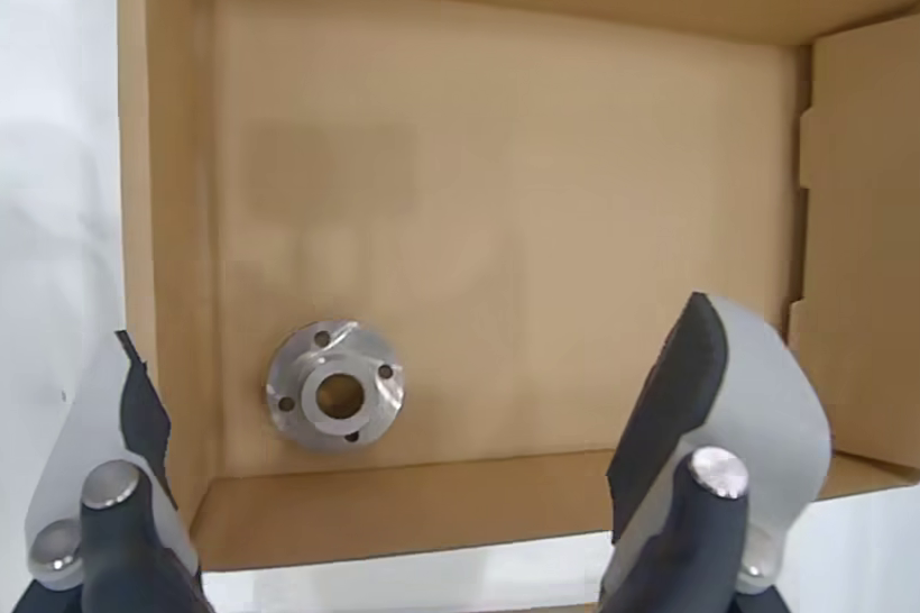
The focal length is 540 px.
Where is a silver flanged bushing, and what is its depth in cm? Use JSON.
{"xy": [333, 383], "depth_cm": 22.2}
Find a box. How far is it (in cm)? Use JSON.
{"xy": [523, 17], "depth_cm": 23.9}
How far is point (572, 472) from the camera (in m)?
0.234
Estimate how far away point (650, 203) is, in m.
0.258
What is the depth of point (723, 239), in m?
0.266
